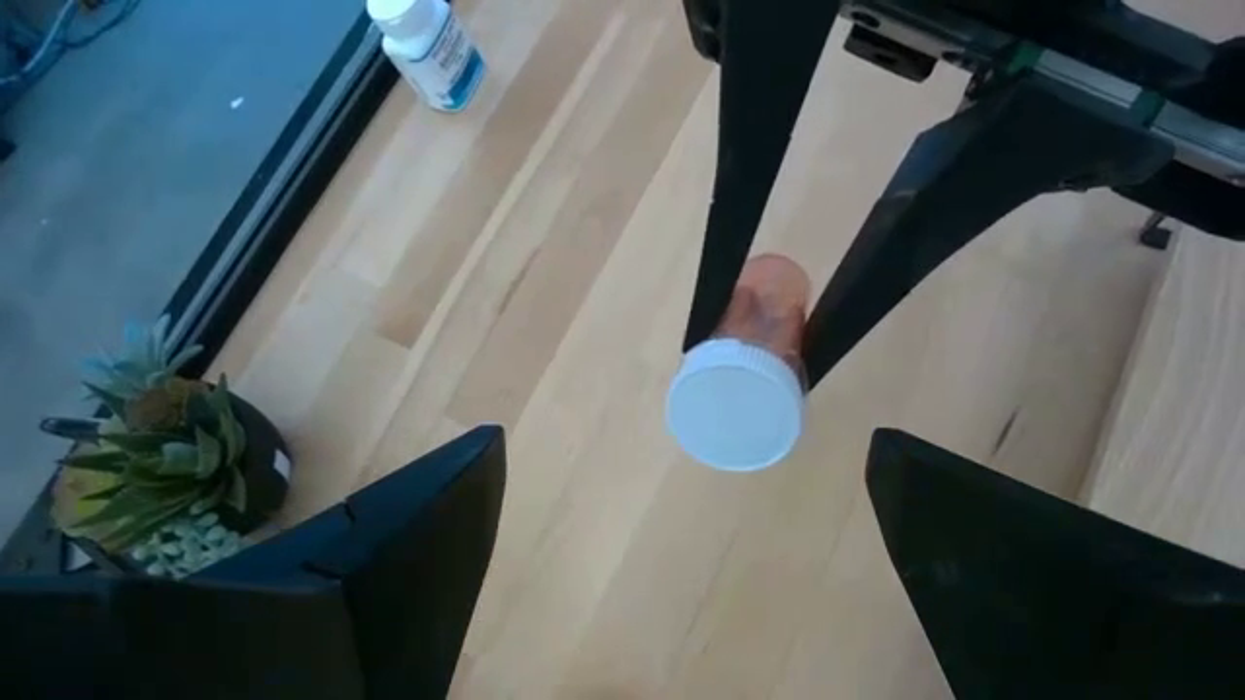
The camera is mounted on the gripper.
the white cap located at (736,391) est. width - 26 mm
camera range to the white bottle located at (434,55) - 428 mm
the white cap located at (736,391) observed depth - 121 mm
